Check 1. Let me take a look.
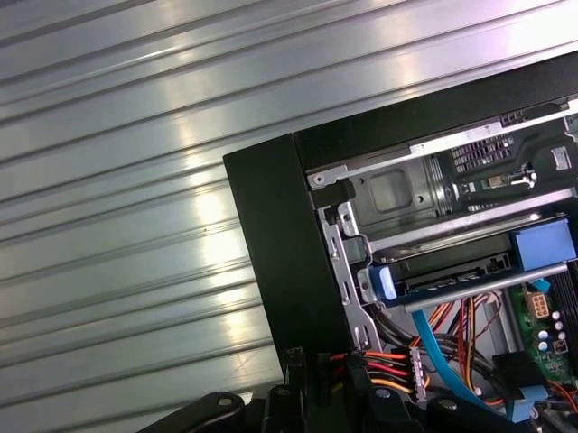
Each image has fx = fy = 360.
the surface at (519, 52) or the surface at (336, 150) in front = the surface at (336, 150)
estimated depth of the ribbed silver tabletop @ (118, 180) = 36 cm
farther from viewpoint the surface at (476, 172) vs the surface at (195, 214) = the surface at (195, 214)
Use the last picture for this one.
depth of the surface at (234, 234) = 35 cm
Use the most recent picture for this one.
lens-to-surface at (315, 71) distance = 35 cm
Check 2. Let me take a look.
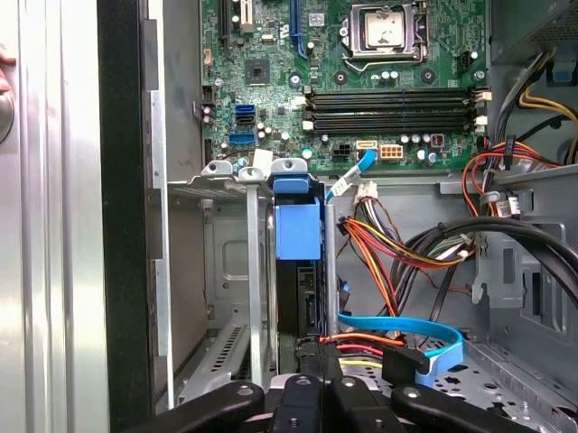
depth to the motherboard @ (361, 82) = 31 cm
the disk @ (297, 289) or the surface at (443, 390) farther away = the surface at (443, 390)
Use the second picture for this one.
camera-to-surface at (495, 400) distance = 22 cm
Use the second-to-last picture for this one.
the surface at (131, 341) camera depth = 36 cm
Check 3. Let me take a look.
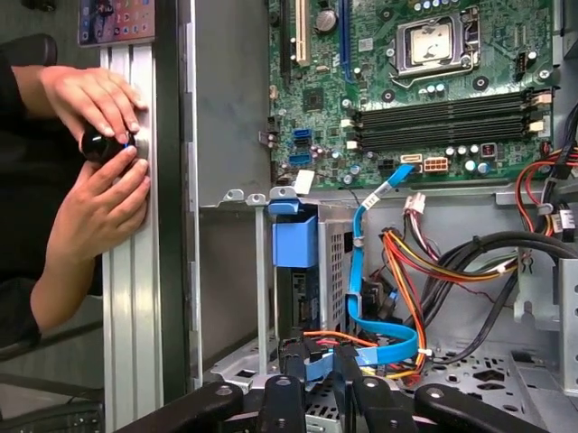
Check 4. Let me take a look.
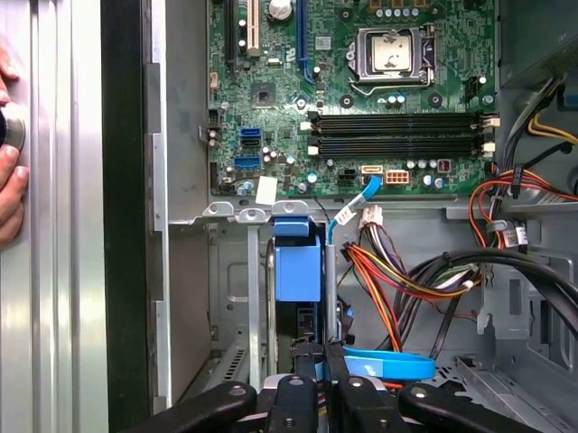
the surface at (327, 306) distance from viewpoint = 18 cm
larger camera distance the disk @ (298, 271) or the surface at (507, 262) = the surface at (507, 262)
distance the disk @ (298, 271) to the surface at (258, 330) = 4 cm
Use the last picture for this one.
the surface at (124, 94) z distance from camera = 16 cm
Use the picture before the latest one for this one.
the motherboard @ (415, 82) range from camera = 32 cm
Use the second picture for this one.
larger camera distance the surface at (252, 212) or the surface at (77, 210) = the surface at (77, 210)
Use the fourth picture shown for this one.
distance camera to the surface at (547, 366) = 25 cm
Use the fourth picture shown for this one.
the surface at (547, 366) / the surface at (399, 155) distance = 19 cm
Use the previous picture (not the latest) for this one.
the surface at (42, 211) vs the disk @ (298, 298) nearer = the disk @ (298, 298)
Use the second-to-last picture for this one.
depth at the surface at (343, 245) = 27 cm
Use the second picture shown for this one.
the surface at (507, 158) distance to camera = 27 cm
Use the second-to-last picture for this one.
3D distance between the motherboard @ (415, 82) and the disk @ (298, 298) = 23 cm
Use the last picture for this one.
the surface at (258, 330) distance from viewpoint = 18 cm
